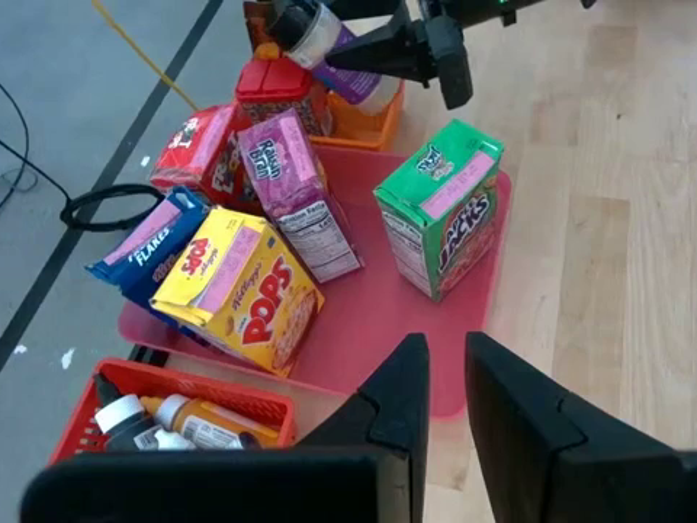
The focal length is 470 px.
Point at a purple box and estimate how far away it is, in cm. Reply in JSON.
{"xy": [299, 196], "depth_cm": 28.8}
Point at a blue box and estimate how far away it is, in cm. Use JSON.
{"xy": [148, 240], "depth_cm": 28.1}
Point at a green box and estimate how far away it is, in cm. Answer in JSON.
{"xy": [437, 205], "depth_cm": 27.1}
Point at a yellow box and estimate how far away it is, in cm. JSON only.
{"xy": [241, 284], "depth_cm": 27.6}
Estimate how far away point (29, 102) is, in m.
1.884
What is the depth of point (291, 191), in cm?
28.6
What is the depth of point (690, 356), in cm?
32.9
